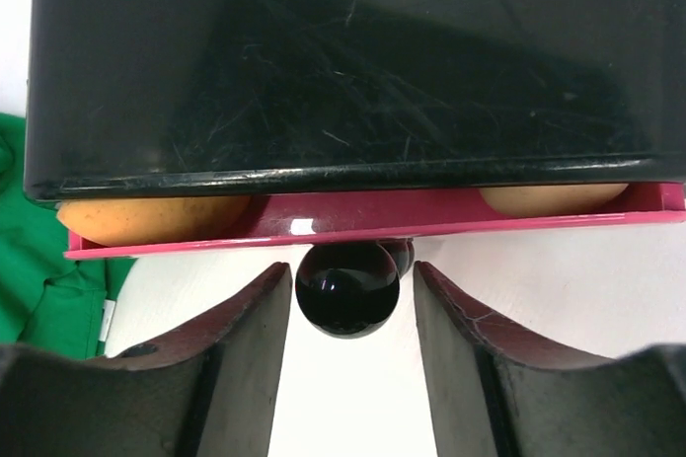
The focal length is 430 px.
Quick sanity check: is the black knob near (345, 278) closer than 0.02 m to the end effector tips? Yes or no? No.
